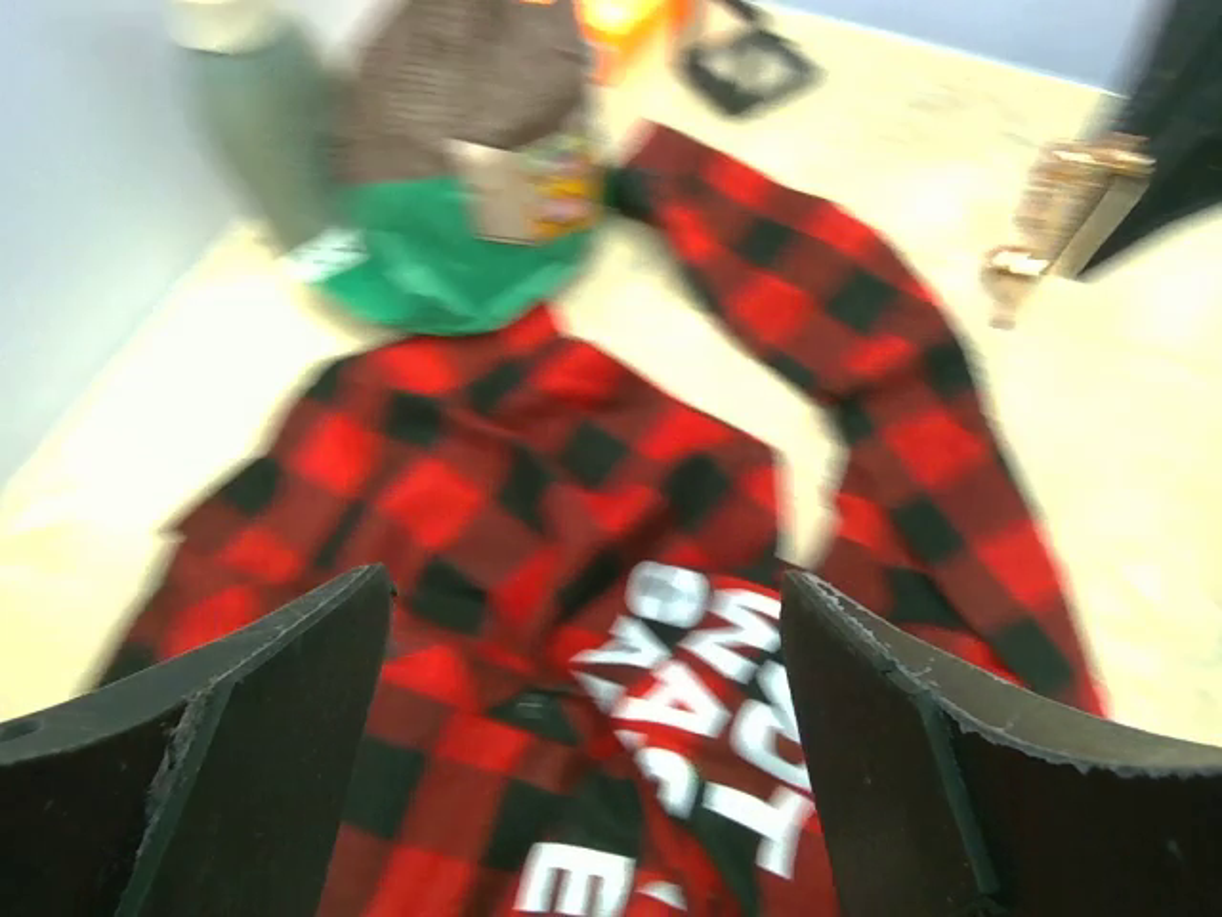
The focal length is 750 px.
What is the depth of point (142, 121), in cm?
41.1
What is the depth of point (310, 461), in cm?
40.7
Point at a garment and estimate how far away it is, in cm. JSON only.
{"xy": [583, 717], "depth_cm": 33.6}
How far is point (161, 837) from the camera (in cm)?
7.4
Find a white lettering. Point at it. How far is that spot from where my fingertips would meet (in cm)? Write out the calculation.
Where the fingertips would meet: at (582, 587), depth: about 14.8 cm
White lettering: at (583, 864), depth: about 28.6 cm
Ahead = object depth - fingertip depth = 28.6 - 14.8 = 13.8 cm
Right of the fingertips: about -0.7 cm
Down from the fingertips: about 13.0 cm
Distance = sqrt(ahead^2 + right^2 + down^2) = sqrt(13.8^2 + (-0.7)^2 + 13.0^2) = 19.0 cm
